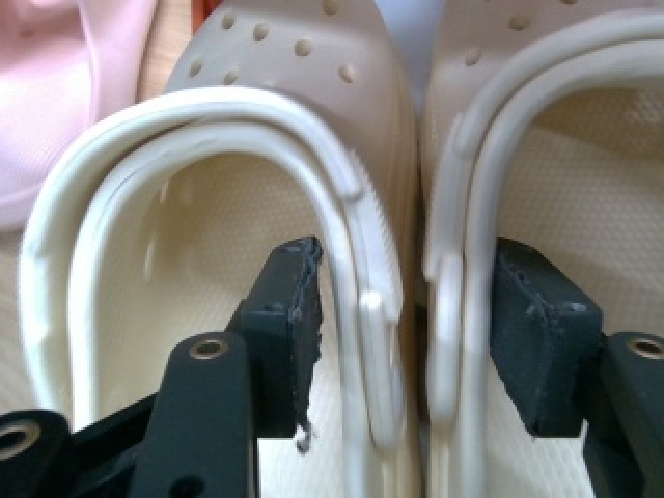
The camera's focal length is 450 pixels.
Input: How much further from the camera does point (42, 106) appear to be than point (467, 148)? Answer in mm.
Output: Depth difference is 174 millimeters.
Input: How much further from the camera does point (289, 48) appear to be than point (443, 303)? Answer in mm.
Output: Depth difference is 55 millimeters.
Input: How much further from the camera does point (65, 274) appear to be than point (289, 347)? Answer in mm.
Output: Depth difference is 30 millimeters.
Input: How far does point (370, 457) sit from point (289, 347)? Answer in mm.
Output: approx 33 millimeters
Input: Point (370, 457) is how far from the camera? Answer in mm.
Output: 90 millimeters or so.
Input: If I drew a straight line from point (467, 148) to point (443, 303), how long would it be? Answer in mm.
Output: My estimate is 29 millimeters.
